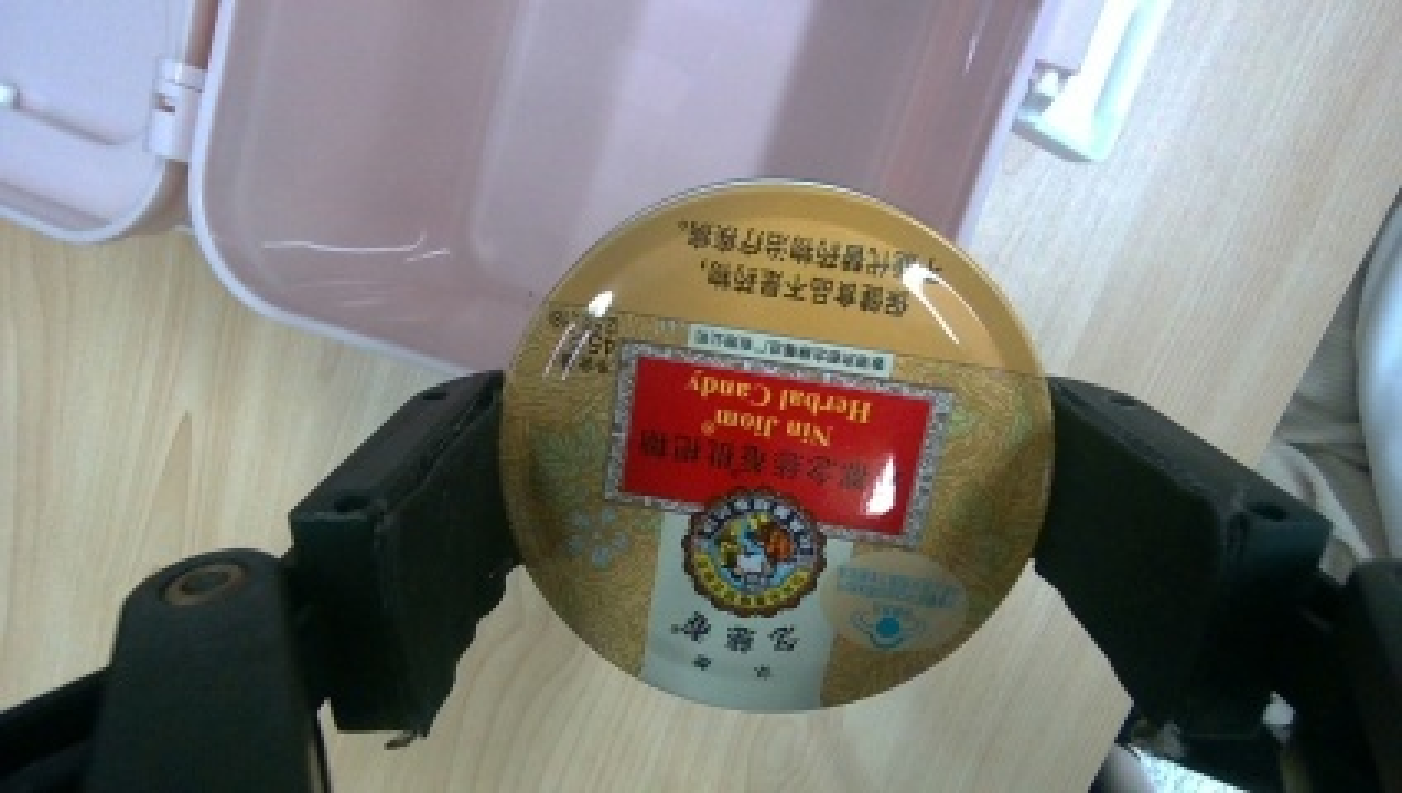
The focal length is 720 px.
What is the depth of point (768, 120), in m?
0.255
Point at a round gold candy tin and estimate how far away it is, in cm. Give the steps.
Pixel: (775, 421)
Edges: (504, 446), (1049, 446)
Apparent span = 1049 − 504 = 545 px
Physical span ≈ 6.7 cm
Depth = focal length × physical span / apparent span = 720 × 6.7 / 545 = 8.9 cm
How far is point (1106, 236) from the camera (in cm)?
25.5
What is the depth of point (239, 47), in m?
0.141
